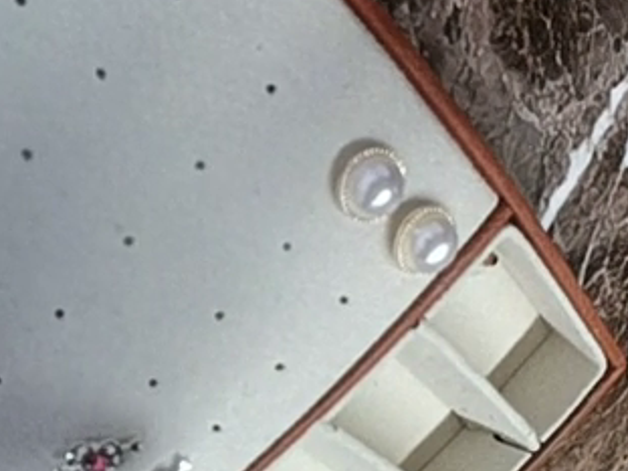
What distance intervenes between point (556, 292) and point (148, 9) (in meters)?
0.093

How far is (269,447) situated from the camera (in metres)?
0.115

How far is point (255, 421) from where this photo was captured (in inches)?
4.38

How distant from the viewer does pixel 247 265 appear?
101mm

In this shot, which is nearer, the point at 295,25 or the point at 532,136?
the point at 295,25

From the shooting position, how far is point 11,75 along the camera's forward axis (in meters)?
0.079

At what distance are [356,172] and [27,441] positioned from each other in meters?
0.064

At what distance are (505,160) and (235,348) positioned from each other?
0.239 ft

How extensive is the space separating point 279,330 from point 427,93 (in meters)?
0.042

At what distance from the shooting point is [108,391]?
9.9cm

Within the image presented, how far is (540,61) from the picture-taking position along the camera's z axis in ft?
0.458

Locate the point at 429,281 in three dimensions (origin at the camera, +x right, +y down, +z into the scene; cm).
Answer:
(1.9, 0.8, 11.6)

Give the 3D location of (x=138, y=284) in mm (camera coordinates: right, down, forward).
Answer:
(-25, 7, 95)

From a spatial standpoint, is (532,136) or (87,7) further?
(532,136)

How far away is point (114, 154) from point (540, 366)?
4.48 inches

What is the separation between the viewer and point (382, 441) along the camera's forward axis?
153 mm

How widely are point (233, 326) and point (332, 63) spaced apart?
4.1cm

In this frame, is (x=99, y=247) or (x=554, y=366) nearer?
(x=99, y=247)

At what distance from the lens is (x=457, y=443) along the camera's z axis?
159mm

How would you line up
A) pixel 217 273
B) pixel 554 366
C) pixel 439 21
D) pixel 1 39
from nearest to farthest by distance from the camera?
pixel 1 39, pixel 217 273, pixel 439 21, pixel 554 366

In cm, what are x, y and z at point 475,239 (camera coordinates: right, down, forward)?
(2.8, 0.1, 11.7)

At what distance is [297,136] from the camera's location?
0.320ft

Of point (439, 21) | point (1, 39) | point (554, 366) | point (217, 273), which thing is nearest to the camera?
point (1, 39)
